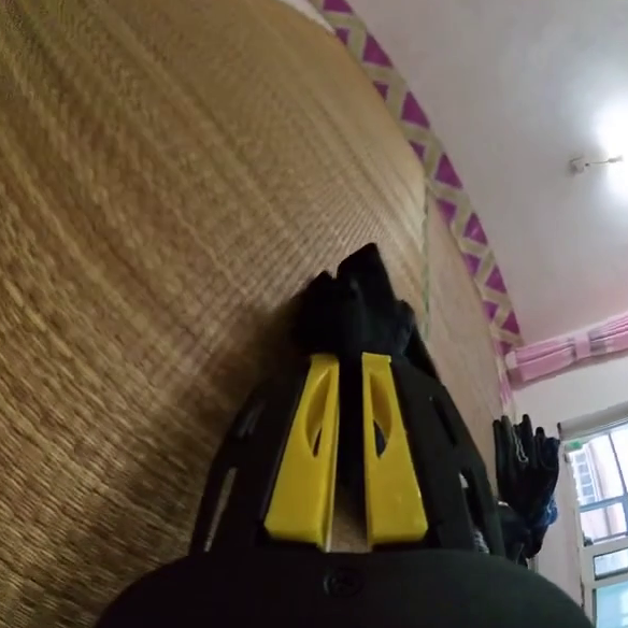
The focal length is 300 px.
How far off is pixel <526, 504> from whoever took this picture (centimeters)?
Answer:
Seen from the camera, pixel <526, 504> lies at a depth of 55.4cm.
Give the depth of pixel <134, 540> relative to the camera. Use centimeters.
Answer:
The range from the camera to pixel <134, 540> is 8.8cm.
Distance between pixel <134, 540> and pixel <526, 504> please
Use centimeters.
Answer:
A string stretched from pixel <134, 540> to pixel <526, 504> would measure 87.7cm.
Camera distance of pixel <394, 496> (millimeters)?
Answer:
The distance between the lens and pixel <394, 496> is 62mm.
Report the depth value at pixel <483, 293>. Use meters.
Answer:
Seen from the camera, pixel <483, 293> lies at a depth of 1.896m.
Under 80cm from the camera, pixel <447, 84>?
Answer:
No.
